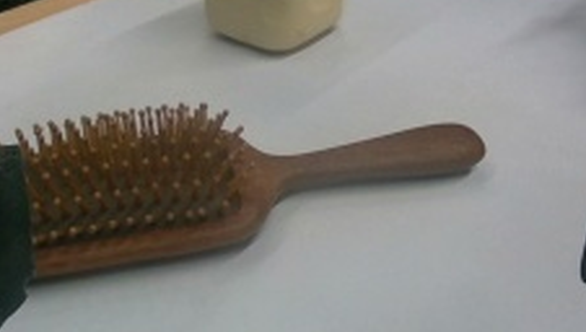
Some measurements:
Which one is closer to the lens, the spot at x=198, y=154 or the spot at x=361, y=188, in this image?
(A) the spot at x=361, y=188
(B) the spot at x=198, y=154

B

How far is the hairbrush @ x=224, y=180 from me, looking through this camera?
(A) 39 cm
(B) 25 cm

B

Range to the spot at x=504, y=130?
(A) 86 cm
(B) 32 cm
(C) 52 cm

B

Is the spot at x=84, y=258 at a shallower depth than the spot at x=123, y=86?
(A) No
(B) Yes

B

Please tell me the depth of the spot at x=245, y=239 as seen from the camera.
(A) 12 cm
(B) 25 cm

B

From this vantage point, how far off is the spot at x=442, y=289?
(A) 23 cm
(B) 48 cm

A

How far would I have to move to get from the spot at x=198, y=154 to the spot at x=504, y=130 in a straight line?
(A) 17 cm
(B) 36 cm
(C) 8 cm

A

